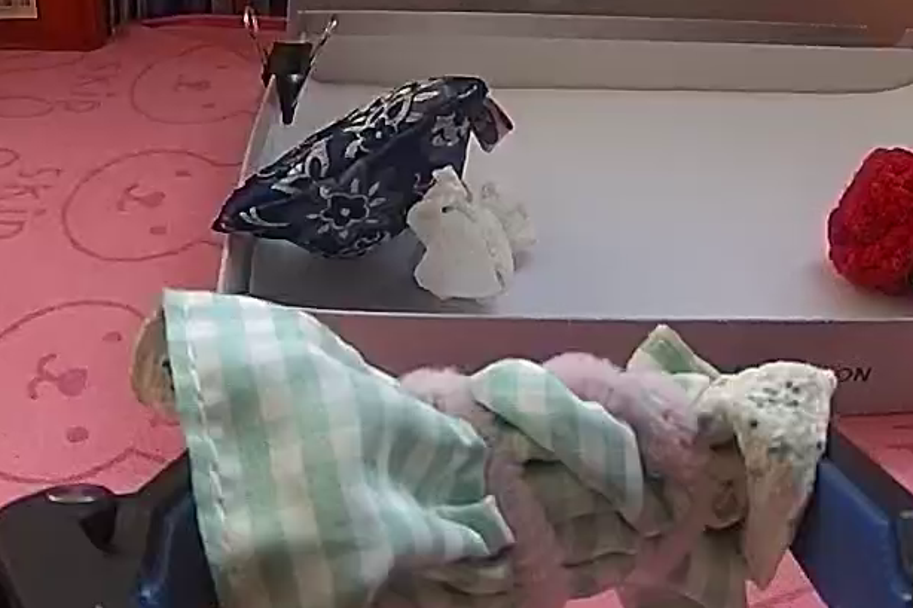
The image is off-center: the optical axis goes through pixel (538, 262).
xyz of the blue patterned pouch relative to the camera, in millimeters, axes x right, y down, z forward.
Answer: (-47, 2, 283)
